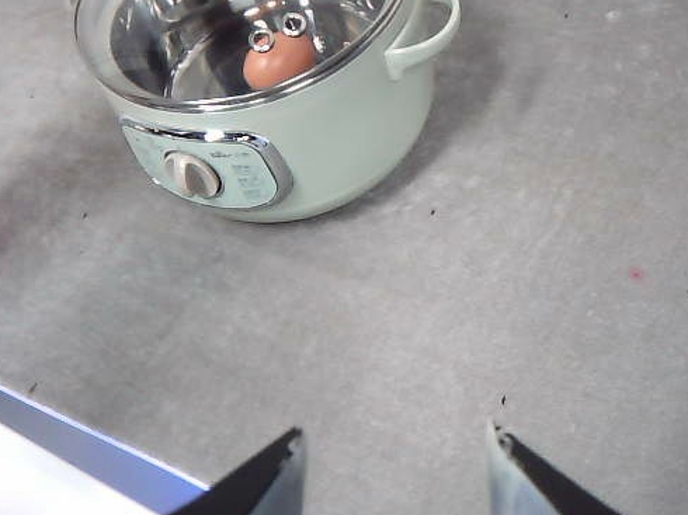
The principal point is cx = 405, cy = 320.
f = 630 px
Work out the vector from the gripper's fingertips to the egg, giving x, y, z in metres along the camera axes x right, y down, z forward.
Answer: (-0.088, -0.229, 0.355)
